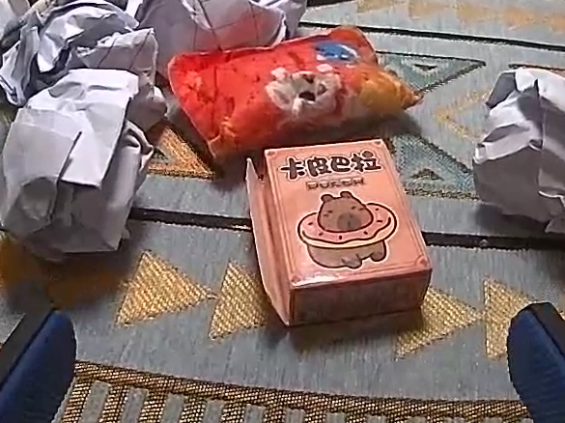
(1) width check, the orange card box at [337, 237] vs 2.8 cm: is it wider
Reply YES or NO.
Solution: YES
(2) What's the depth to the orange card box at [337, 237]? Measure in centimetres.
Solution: Its depth is about 16.3 cm.
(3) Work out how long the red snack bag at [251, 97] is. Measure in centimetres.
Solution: around 7.6 cm
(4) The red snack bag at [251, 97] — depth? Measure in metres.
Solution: 0.205 m or so.
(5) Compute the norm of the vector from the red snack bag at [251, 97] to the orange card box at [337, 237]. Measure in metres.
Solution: Straight line: 0.065 m.
